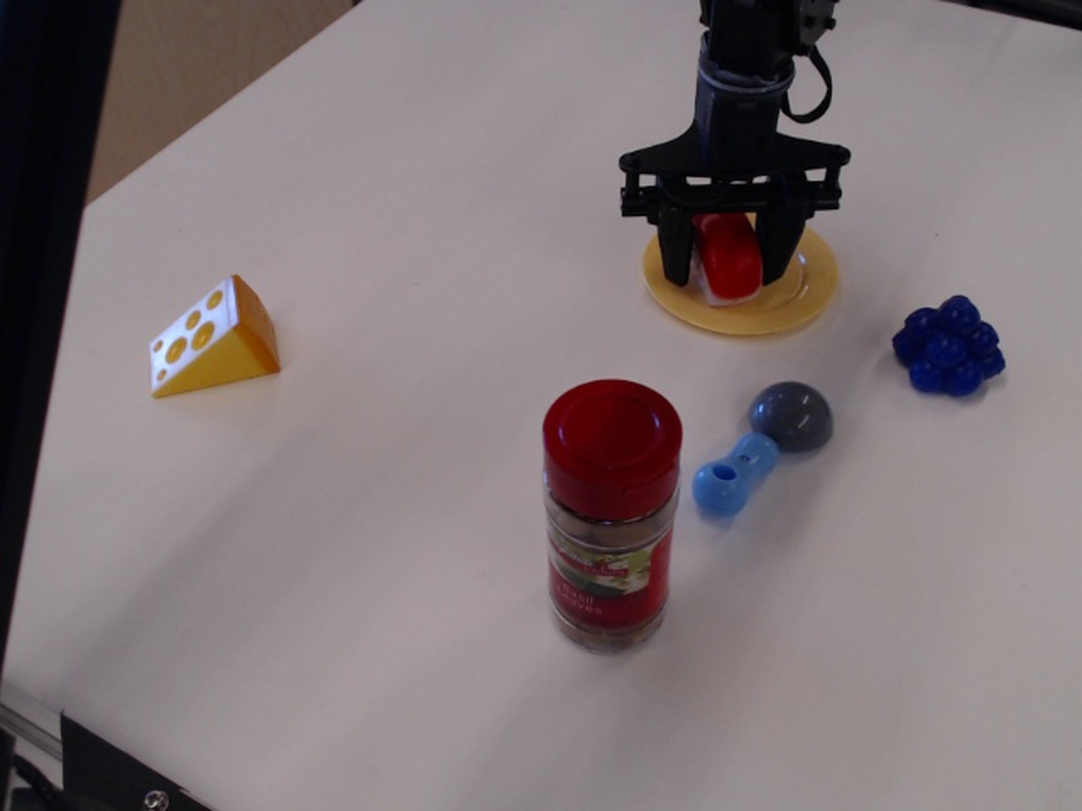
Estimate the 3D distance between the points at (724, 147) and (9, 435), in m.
0.351
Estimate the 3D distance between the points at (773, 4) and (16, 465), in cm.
33.9
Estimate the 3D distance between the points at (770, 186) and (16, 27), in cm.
39.1
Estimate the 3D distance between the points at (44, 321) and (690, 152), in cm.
35.9
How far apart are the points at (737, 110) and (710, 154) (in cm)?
3.1
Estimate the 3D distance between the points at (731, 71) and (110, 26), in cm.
31.8
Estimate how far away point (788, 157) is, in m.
0.467
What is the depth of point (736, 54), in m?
0.416
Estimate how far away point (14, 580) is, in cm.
17.2
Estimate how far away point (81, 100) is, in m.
0.150
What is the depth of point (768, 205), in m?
0.484
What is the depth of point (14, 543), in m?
0.169
